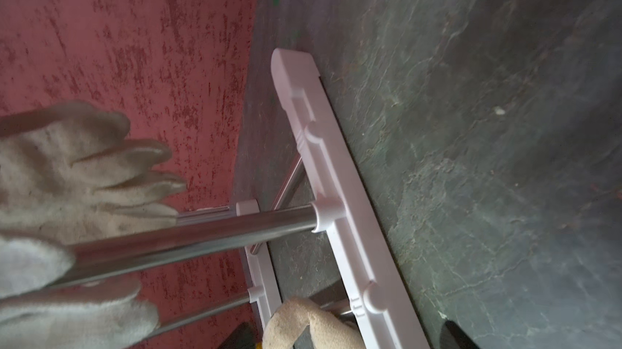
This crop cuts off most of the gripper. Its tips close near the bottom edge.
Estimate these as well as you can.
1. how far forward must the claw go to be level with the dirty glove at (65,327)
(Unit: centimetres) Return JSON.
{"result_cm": 2.6}
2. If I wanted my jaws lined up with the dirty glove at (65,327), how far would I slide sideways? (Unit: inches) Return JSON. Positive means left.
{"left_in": 6.0}
